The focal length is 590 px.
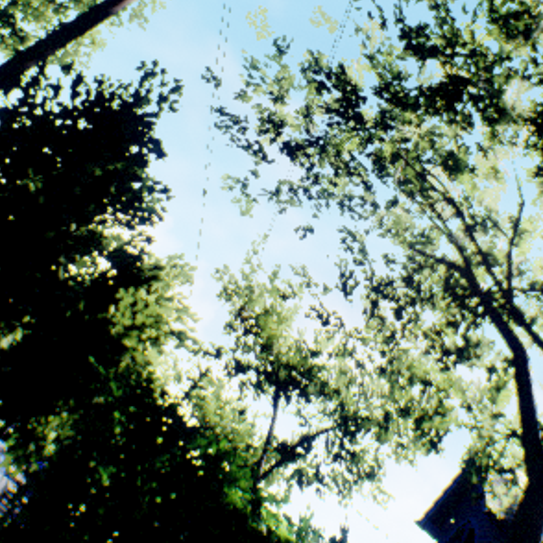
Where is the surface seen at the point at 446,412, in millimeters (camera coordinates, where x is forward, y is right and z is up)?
(12306, 3507, -2617)

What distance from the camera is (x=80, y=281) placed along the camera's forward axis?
9.71 metres

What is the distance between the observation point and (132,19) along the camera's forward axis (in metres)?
27.3

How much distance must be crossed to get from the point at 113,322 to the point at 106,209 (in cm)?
677

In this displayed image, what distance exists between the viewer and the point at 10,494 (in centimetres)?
3274

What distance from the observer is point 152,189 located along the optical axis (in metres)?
10.0

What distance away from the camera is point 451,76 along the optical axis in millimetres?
9380

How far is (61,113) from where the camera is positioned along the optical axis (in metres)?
8.36

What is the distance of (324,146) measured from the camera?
1456 cm

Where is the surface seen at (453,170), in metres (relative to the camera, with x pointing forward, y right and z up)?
(10.34, 3.32, 1.88)

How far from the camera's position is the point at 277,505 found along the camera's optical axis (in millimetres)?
7187

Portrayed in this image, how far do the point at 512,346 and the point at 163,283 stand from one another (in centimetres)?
864

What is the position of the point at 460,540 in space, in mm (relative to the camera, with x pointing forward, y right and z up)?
(20914, 6223, -8262)

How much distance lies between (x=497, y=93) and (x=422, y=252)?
561cm

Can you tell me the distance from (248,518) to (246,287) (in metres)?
35.9

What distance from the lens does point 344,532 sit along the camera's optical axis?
737 cm
